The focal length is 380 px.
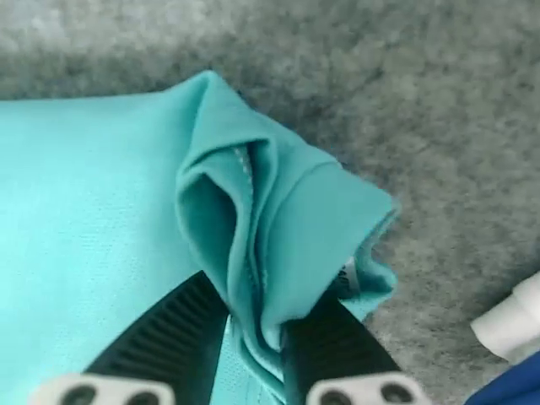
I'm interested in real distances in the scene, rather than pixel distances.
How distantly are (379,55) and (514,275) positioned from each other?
9.3cm

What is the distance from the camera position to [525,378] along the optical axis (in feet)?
0.413

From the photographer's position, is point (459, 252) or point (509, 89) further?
point (459, 252)

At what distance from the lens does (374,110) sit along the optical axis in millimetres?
105

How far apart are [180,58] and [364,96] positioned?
0.162 ft

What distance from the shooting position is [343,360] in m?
0.085

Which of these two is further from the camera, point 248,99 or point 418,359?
point 418,359

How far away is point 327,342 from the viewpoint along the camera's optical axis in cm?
9.2

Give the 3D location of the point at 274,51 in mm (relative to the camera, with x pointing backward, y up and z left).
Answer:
(-97, 39, 1)

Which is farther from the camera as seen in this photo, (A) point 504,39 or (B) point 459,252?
(B) point 459,252

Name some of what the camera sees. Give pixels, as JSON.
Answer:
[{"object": "teal shirt", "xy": [254, 212]}]

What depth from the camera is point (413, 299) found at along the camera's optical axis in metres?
0.141

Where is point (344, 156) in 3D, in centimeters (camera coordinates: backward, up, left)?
(-11.2, 1.4, -2.0)

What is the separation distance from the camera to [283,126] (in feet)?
0.345

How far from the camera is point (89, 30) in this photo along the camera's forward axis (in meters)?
0.096

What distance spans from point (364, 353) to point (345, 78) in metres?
0.068

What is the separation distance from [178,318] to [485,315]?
0.347 feet

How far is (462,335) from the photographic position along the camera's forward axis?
150 millimetres
